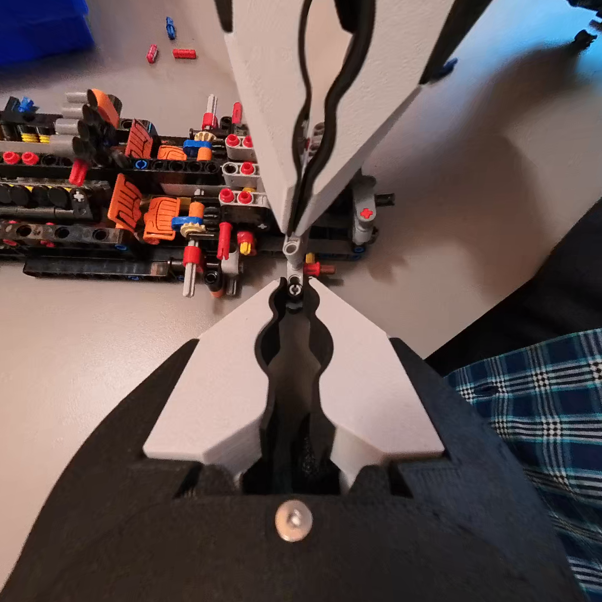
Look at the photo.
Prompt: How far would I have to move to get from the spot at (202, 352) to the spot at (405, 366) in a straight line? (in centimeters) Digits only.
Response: 5.9

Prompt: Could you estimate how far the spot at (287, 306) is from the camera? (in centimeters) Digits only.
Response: 14.8

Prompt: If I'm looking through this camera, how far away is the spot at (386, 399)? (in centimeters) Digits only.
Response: 7.4

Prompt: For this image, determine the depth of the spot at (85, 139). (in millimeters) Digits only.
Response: 121

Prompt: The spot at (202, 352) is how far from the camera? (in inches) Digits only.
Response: 3.5

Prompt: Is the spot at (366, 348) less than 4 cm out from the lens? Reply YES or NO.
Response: NO.

